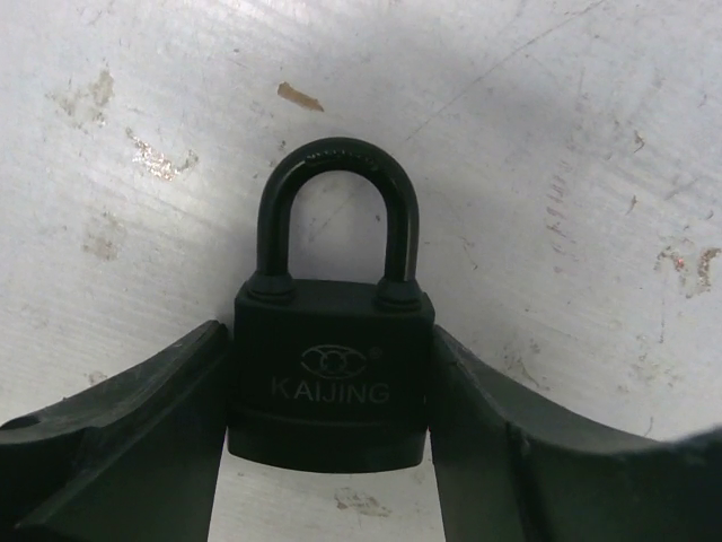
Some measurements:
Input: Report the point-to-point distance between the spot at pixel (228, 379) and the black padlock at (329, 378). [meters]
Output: 0.029
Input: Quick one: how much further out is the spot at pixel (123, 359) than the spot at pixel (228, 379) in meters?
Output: 0.020
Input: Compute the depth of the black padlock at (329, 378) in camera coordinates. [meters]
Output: 0.127
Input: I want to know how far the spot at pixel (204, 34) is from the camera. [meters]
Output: 0.120
